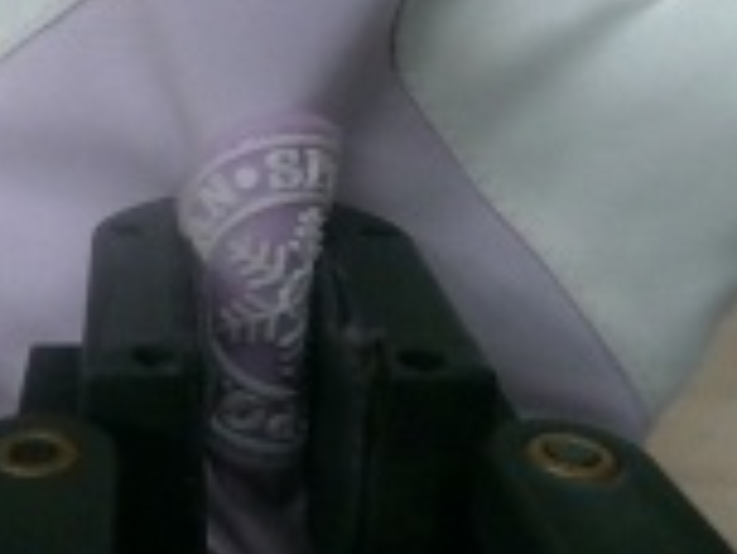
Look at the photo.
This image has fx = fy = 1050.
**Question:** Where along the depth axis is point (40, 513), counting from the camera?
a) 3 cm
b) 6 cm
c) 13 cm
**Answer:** b

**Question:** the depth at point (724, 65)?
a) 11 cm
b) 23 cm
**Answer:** a

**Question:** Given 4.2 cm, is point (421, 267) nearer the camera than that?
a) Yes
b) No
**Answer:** b

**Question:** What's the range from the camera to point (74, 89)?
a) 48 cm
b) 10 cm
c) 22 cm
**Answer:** b

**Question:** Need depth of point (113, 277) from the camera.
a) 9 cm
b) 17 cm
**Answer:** a

